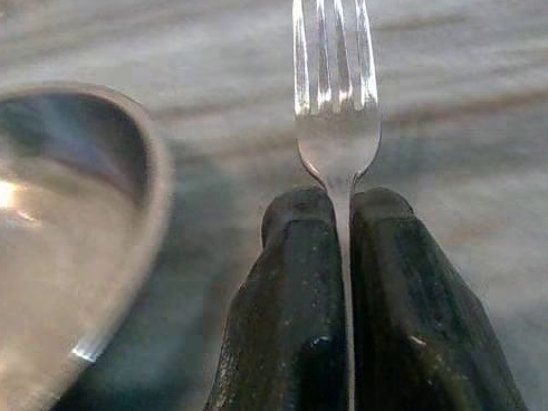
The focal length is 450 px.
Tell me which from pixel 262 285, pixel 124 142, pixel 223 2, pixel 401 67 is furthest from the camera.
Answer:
pixel 223 2

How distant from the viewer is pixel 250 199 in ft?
0.485

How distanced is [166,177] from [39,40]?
23.1cm

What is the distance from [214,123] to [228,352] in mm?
133

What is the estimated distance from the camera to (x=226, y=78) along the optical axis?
207 mm

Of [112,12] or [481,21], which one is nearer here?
[481,21]

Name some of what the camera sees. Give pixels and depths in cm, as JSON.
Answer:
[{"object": "fork", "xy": [334, 92], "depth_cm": 13.4}]

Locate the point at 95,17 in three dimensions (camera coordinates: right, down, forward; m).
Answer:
(-0.118, -0.125, 0.300)

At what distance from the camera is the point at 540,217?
0.121m

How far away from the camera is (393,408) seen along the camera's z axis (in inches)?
2.46

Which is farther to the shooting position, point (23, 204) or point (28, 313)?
point (23, 204)

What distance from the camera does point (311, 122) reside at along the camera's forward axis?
0.424ft

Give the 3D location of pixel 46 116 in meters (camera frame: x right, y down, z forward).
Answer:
(-0.080, -0.031, 0.161)

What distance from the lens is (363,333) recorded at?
70mm

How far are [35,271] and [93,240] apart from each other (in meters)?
0.020

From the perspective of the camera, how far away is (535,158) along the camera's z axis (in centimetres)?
13.6

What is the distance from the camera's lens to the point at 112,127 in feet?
0.491

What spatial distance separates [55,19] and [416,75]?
10.17 inches
